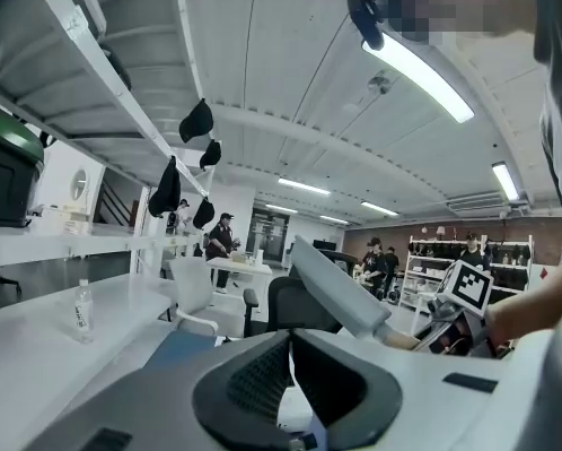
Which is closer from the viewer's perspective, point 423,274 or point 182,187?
point 182,187

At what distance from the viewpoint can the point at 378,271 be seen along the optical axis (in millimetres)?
2545

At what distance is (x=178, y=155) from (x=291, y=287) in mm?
1789

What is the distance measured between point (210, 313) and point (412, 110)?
9.754 feet

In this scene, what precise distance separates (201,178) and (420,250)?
4924mm

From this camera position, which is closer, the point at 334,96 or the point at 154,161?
the point at 154,161

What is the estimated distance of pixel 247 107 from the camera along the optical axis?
2.199m

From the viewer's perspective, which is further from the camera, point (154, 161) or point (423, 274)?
point (423, 274)

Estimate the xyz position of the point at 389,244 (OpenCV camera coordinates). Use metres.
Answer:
(3.180, 0.518, 4.417)

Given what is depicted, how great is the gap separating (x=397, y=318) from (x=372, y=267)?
1.475m

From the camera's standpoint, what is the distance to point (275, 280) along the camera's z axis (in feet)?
2.140

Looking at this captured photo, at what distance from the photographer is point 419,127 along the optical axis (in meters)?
1.676

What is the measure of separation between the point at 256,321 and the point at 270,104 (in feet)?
8.353

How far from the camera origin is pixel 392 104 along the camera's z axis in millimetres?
1536

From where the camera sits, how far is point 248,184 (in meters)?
4.683

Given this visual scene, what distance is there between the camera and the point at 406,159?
2434 mm

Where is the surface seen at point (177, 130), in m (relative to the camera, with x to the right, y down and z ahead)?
(-0.868, -0.813, 1.238)

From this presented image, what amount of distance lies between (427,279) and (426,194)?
6.719 ft

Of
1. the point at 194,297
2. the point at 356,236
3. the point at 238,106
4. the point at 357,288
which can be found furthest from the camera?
the point at 356,236

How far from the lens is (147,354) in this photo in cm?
83.0

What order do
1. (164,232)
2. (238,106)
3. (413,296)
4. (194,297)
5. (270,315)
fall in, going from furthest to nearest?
(413,296) > (238,106) > (164,232) > (194,297) > (270,315)

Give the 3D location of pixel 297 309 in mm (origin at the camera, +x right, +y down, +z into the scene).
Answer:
(73, 379, 714)

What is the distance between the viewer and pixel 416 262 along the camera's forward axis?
3.754 metres
